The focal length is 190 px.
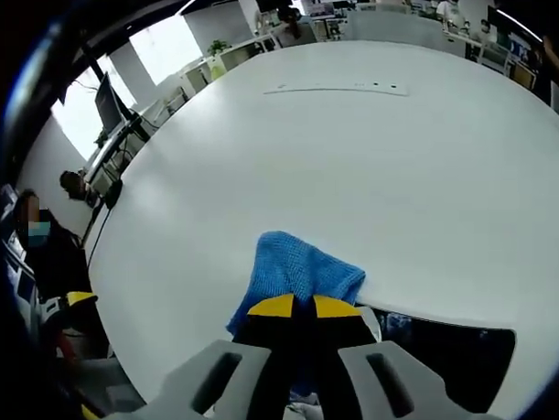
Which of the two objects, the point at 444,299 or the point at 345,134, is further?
the point at 345,134

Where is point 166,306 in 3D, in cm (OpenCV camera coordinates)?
(-13.1, 10.9, 17.1)

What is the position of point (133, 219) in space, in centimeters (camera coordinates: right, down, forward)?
(-28.6, 1.8, 29.6)

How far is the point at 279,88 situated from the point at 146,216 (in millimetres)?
380

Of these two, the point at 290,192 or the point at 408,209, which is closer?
the point at 408,209

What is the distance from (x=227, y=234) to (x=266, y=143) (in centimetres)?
14.1

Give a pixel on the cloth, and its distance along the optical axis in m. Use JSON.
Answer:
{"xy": [296, 271], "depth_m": 0.115}

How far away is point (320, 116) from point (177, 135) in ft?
1.244

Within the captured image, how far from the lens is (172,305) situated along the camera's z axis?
17.0 cm

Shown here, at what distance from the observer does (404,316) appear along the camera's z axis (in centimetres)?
9.8

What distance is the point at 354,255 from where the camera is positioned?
0.141 metres

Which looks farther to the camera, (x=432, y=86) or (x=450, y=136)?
(x=432, y=86)

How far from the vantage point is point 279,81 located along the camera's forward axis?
405 millimetres

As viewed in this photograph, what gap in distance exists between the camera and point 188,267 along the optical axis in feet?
0.622

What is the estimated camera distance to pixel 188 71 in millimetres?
3327

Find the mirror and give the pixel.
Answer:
(444, 349)

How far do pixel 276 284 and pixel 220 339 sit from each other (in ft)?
0.279

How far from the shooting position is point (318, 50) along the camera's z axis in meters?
0.547

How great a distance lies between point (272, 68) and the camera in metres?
0.524
